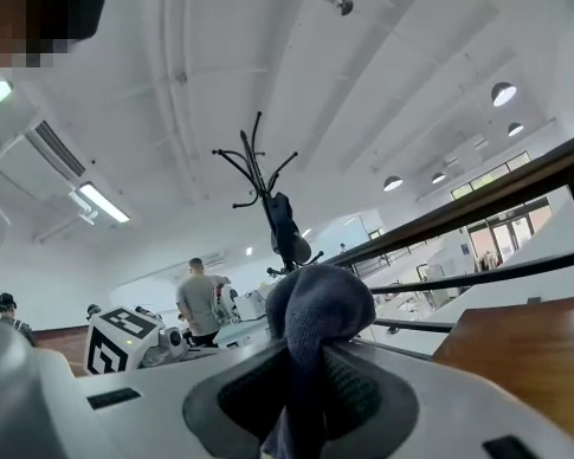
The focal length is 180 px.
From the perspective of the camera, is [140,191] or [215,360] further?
[140,191]

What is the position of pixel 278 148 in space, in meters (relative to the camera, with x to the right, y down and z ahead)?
(-0.240, -2.179, 4.679)

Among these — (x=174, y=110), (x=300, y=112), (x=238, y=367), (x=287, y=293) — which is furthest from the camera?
(x=300, y=112)

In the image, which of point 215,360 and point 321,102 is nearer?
point 215,360

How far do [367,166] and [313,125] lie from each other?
2860 mm

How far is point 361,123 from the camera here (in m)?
4.524

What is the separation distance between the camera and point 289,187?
564.3 cm

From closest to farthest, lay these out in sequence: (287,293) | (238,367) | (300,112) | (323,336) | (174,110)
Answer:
(238,367)
(323,336)
(287,293)
(174,110)
(300,112)

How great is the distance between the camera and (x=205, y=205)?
5.115 m

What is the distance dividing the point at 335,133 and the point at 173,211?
5082mm

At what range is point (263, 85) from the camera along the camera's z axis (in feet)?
9.832

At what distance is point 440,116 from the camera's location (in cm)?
372.6

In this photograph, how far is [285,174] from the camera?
221.93 inches

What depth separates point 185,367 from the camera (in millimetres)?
59

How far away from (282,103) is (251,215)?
3.163m

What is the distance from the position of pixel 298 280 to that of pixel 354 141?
6110 millimetres

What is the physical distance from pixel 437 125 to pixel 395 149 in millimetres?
1666

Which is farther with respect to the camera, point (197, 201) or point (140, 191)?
point (197, 201)

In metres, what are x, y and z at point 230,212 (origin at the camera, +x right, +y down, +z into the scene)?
(-1.700, -0.527, 5.317)

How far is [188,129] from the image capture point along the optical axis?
3.052m

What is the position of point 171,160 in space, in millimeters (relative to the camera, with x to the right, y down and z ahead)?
(-2504, -1531, 3498)

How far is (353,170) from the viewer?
236.87 inches

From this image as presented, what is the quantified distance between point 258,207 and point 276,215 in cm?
489.0
